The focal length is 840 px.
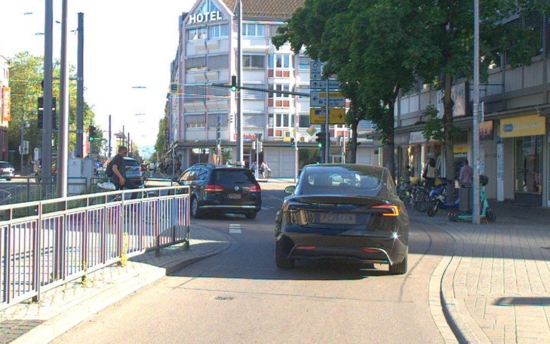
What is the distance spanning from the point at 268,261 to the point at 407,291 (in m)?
2.95

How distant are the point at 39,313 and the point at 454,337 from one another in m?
3.77

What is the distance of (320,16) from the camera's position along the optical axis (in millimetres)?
31990

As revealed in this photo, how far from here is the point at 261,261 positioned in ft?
41.0

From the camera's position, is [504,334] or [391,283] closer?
[504,334]

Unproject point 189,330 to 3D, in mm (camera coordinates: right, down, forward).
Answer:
(-790, 1387, 7673)

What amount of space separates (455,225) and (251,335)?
50.7 ft

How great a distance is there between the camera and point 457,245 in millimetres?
15993

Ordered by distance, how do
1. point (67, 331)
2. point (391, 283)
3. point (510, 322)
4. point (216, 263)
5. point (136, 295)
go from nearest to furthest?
1. point (67, 331)
2. point (510, 322)
3. point (136, 295)
4. point (391, 283)
5. point (216, 263)

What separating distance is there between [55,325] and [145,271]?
11.4 feet

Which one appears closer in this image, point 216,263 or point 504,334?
point 504,334

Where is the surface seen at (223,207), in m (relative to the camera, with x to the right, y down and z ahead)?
(-1.34, 0.88, 21.70)

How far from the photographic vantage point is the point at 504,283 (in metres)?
11.0

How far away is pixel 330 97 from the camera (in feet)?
151

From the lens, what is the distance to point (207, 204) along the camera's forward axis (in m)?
21.8

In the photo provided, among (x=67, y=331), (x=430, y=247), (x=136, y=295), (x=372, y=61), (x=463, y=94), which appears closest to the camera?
(x=67, y=331)

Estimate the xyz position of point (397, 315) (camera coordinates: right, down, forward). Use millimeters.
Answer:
(1235, 1384, 8609)

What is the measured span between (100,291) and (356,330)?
291cm

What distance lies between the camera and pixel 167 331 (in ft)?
25.0

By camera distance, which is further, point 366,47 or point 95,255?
point 366,47

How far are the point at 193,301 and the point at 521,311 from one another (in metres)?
3.48

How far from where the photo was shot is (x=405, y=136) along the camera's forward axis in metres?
41.7

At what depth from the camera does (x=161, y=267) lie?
35.6 feet
